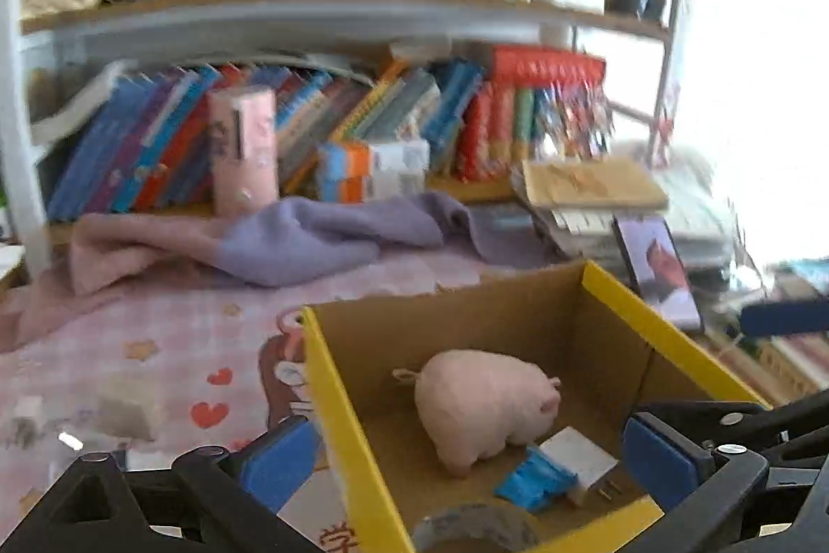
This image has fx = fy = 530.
> Is the pink plush pig slimmer than 0.18 m?
A. Yes
B. No
A
> the move from the phone at (655,269) to the pink plush pig at (479,403) in camera left/right, up/down, forward/back?
A. left: 0.208 m, down: 0.104 m and back: 0.229 m
B. left: 0.208 m, up: 0.104 m and back: 0.229 m
C. right: 0.208 m, down: 0.104 m and back: 0.229 m
D. right: 0.208 m, up: 0.104 m and back: 0.229 m
A
